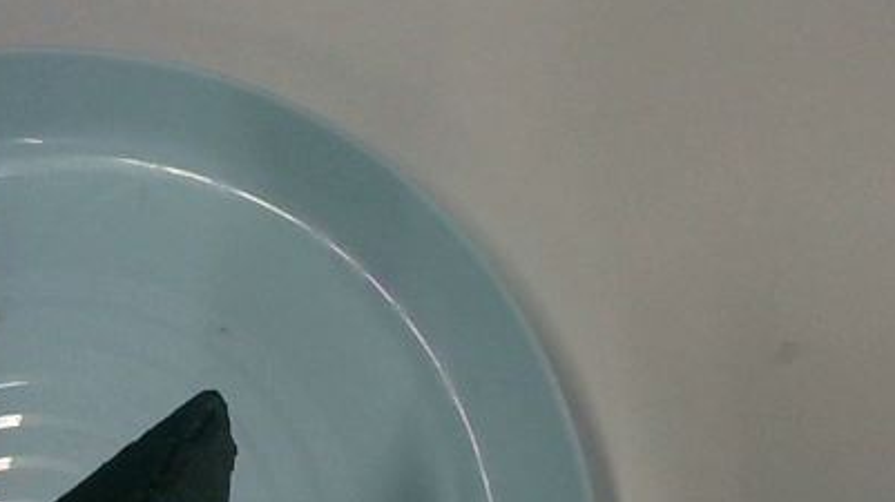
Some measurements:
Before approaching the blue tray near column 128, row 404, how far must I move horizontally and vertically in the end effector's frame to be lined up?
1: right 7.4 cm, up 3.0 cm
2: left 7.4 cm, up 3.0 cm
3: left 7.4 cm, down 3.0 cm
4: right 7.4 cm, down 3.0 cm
3
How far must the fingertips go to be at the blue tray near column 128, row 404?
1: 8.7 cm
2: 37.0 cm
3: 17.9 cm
1
